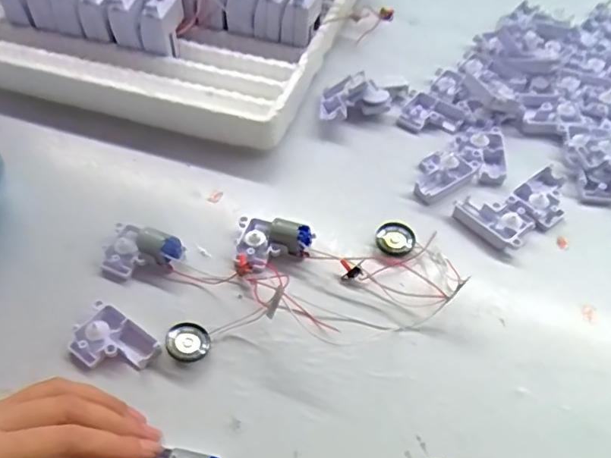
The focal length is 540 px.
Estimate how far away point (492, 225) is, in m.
0.37
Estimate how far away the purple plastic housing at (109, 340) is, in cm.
32.0
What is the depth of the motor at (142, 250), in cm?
35.4
